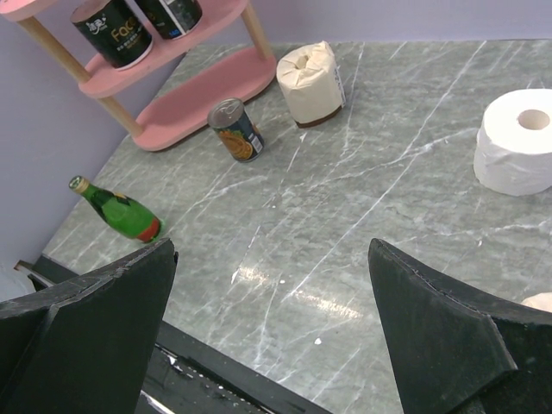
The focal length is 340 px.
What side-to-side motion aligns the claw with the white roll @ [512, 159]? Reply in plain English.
Something like 0.295 m to the right.
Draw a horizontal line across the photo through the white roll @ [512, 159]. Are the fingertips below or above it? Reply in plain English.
In the photo, the fingertips are below the white roll @ [512, 159].
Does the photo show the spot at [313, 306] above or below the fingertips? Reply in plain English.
In the photo, the spot at [313, 306] is below the fingertips.
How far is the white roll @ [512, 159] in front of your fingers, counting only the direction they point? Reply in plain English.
0.238 m in the pointing direction.
